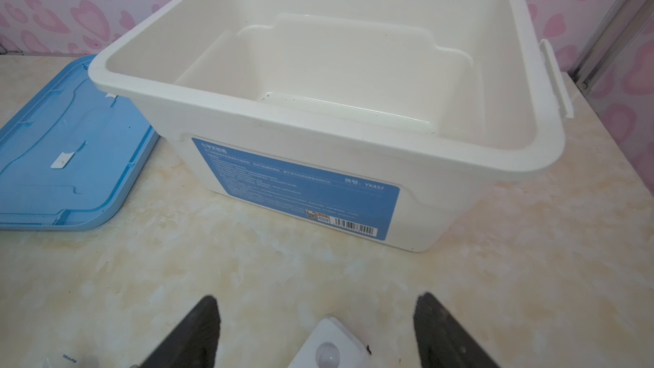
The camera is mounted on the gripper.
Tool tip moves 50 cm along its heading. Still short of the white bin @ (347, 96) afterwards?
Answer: nope
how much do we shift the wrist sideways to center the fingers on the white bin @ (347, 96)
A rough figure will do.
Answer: right by 5 cm
